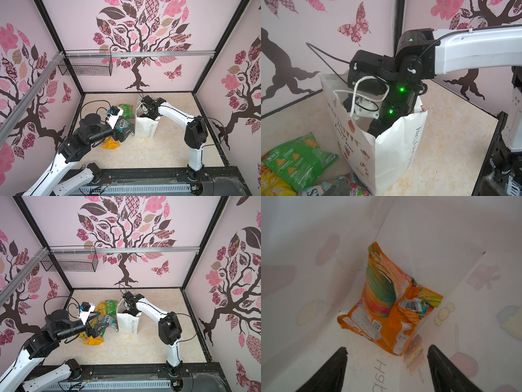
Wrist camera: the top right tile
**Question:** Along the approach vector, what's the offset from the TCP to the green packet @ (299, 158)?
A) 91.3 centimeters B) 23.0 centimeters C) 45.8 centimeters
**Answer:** B

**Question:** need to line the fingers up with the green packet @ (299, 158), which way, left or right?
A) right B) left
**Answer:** B

